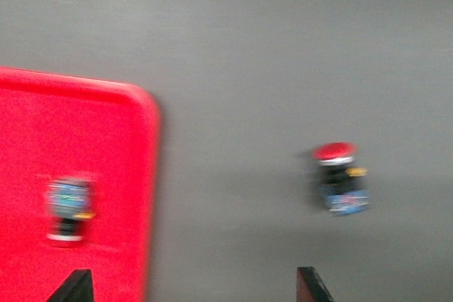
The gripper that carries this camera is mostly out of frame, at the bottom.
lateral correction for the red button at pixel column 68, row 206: left
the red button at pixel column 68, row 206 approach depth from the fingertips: 22cm
